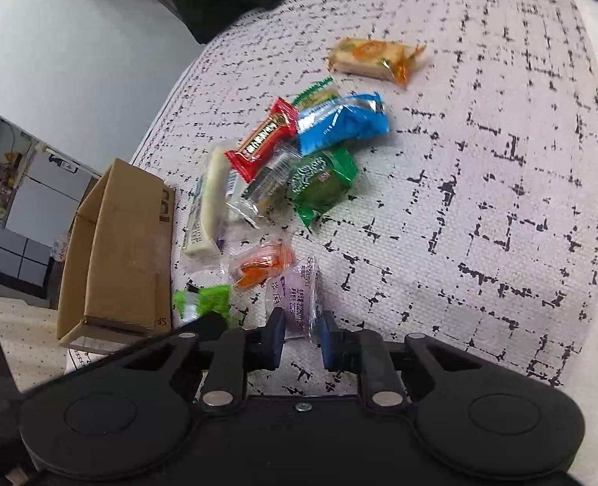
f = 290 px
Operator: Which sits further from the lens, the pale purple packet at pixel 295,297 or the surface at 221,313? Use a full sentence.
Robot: Of the surface at 221,313 and the pale purple packet at pixel 295,297, the one farther from the camera is the surface at 221,313.
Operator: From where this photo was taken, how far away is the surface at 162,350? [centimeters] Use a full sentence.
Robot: The z-distance from the camera to the surface at 162,350 is 7.8 cm.
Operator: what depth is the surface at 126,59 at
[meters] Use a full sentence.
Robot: Looking through the camera, the surface at 126,59 is about 0.992 m away.
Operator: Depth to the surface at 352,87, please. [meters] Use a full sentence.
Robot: The camera sees the surface at 352,87 at a depth of 0.229 m.
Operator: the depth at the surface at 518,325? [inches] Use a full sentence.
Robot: The surface at 518,325 has a depth from the camera of 4.6 in.
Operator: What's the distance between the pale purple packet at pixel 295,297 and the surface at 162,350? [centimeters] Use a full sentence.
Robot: distance from the pale purple packet at pixel 295,297 to the surface at 162,350 is roughly 7.9 cm
